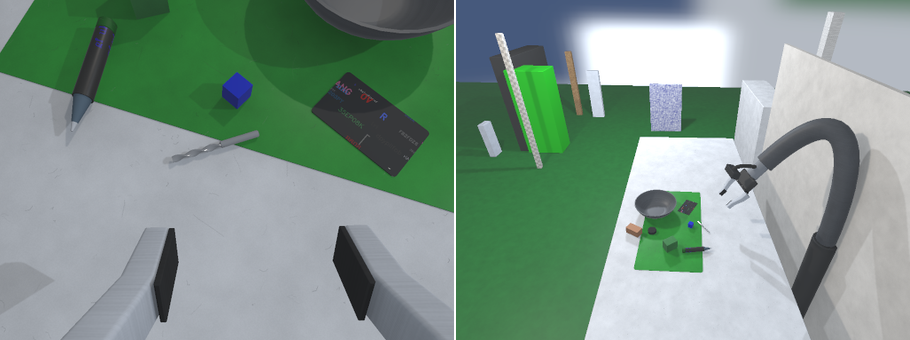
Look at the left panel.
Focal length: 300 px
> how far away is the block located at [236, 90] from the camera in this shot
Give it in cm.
From where the picture was taken, the block located at [236, 90] is about 23.8 centimeters away.
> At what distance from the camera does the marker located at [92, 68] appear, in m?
The marker located at [92, 68] appears at a camera distance of 0.242 meters.
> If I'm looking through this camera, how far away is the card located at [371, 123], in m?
Relative to the camera, the card located at [371, 123] sits at a depth of 0.252 meters.
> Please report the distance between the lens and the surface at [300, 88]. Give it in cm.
The surface at [300, 88] is at a depth of 26.1 centimeters.
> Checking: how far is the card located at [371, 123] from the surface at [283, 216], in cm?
The vector from the card located at [371, 123] to the surface at [283, 216] has a length of 11.0 centimeters.
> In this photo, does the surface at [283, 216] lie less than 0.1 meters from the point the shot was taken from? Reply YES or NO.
NO
